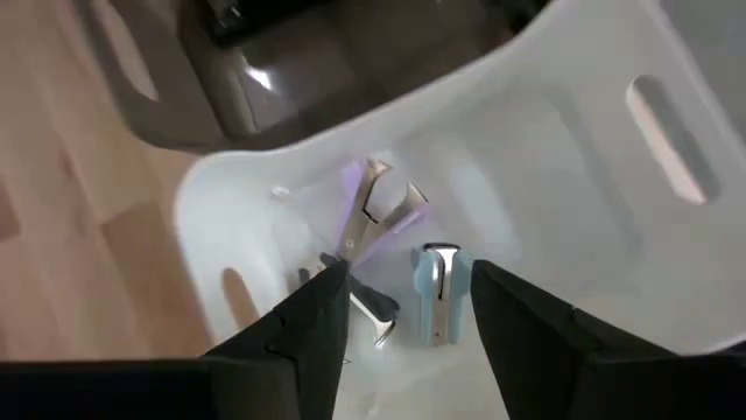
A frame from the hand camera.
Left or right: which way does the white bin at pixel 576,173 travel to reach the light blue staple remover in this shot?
Left.
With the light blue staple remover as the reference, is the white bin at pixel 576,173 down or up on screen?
Up.
